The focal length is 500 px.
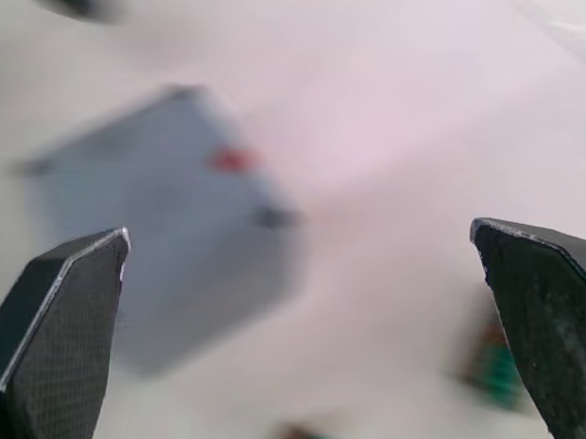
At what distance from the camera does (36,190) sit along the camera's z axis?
158 millimetres

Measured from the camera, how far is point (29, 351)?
0.060 metres

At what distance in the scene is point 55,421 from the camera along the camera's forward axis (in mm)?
66

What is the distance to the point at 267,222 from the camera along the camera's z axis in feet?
0.503

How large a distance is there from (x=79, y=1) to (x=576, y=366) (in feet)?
0.622

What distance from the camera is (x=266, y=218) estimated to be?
152mm

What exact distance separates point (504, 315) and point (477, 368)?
93 millimetres

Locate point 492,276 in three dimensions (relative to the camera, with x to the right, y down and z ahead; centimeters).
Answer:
(3.8, 1.1, 9.7)

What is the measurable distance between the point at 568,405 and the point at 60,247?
0.082 meters

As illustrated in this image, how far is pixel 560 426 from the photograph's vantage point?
7.6 cm

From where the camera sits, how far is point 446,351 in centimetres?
17.9

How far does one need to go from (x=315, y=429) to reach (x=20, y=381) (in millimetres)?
127

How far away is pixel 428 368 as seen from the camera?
0.177 metres

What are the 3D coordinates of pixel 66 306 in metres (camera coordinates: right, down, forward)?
(-0.032, 0.012, 0.069)

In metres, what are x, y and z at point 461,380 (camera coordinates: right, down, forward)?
(0.057, 0.055, 0.174)

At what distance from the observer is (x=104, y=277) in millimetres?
87
